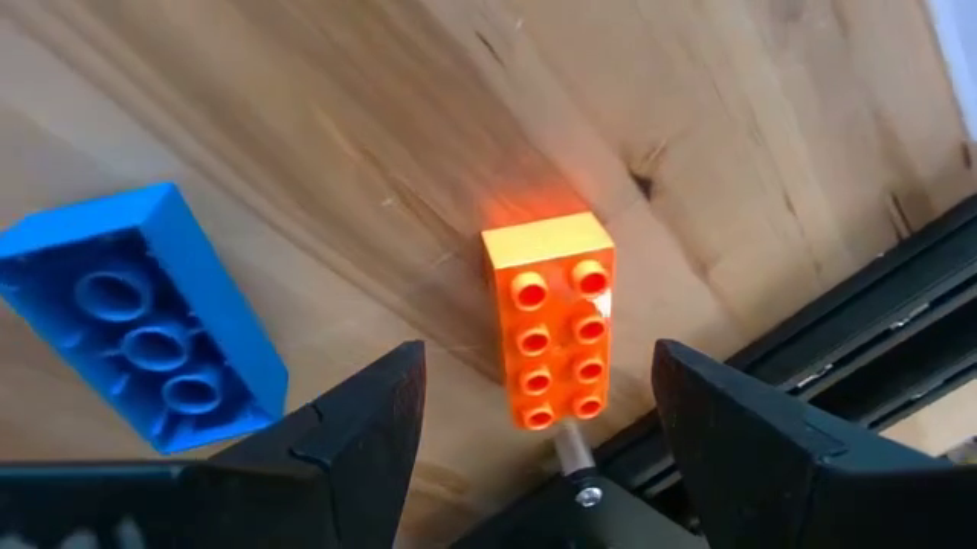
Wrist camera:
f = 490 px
| Fingers up or down in cam image for the blue brick at (145,311) | up |
| the blue brick at (145,311) offset from gripper (L/R) | left 8.9 centimetres |
| the orange eight-stud brick at (553,339) forward separation from the gripper tips along the gripper's pointing direction | 2.4 centimetres |
| the orange eight-stud brick at (553,339) offset left or right of the fingertips | right 0.4 centimetres |
